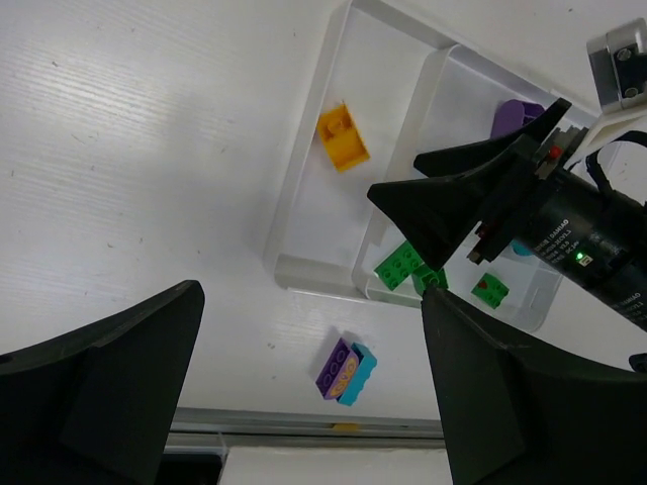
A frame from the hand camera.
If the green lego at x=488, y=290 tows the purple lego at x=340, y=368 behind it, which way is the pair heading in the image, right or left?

right

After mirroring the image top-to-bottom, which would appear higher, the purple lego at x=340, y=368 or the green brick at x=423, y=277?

the purple lego

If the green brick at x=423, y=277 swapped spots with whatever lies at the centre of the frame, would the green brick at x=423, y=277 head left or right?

left

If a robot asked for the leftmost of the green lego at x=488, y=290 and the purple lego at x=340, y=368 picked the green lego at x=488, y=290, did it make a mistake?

yes

